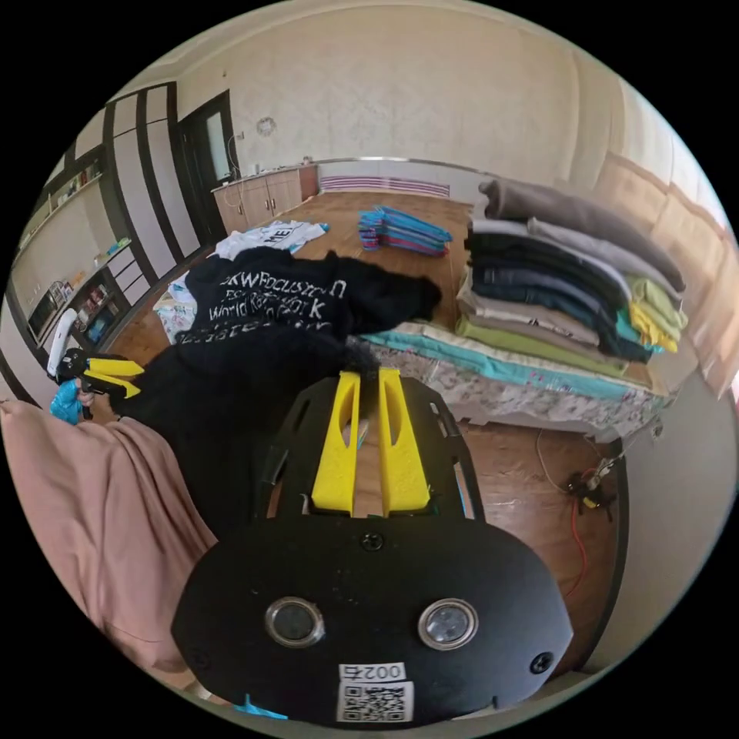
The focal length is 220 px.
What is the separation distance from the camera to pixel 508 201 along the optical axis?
25.3 centimetres

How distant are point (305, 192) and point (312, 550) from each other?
2.641 m

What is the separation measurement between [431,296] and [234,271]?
26.00 inches

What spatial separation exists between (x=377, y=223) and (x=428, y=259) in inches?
9.70

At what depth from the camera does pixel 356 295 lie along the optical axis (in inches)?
20.05

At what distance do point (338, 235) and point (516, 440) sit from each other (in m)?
1.367

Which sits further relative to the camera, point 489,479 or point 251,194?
point 251,194

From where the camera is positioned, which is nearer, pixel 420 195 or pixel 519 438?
pixel 519 438

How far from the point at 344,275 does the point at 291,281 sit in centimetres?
18.1

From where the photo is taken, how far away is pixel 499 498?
783 millimetres

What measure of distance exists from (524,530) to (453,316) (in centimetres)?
100.5

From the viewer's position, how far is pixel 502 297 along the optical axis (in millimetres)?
382

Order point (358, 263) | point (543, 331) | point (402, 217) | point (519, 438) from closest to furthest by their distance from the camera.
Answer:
1. point (543, 331)
2. point (358, 263)
3. point (402, 217)
4. point (519, 438)

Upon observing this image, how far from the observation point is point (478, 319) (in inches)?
19.20

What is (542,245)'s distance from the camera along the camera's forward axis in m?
0.278

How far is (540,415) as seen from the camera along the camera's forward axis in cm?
67.6

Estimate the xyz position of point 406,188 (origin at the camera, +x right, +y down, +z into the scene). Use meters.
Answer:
(0.367, -1.946, 1.766)

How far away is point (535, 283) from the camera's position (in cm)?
32.7

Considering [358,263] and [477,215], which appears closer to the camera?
[477,215]

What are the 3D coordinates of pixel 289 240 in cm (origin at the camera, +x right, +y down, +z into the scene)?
(-39.7, -63.2, 87.4)

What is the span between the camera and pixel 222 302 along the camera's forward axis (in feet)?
1.905

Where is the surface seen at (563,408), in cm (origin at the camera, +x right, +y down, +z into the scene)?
(71.3, 13.1, 60.4)

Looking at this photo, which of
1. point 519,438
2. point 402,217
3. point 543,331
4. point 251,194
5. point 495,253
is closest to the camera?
point 495,253
